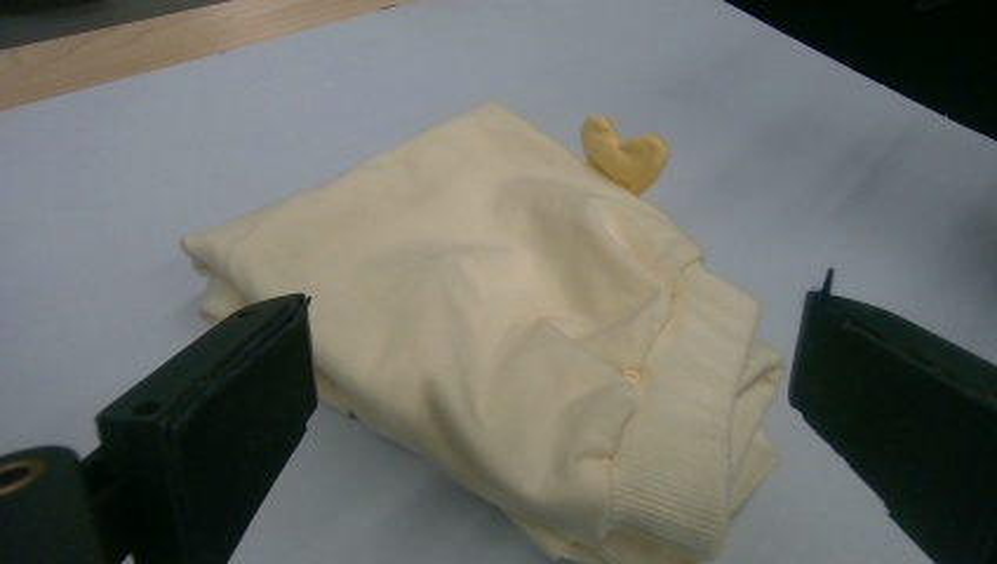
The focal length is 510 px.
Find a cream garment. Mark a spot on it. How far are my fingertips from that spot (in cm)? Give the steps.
Where the fingertips would meet: at (542, 316), depth ≈ 11.4 cm
Cream garment: at (537, 346), depth ≈ 15.9 cm
Ahead = object depth - fingertip depth = 15.9 - 11.4 = 4.5 cm
Right of the fingertips ≈ 0.2 cm
Down from the fingertips ≈ 1.2 cm
Straight-line distance = sqrt(ahead^2 + right^2 + down^2) = sqrt(4.5^2 + 0.2^2 + 1.2^2) = 4.7 cm
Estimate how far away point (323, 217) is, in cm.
19.9
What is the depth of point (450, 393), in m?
0.137
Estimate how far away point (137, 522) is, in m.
0.057
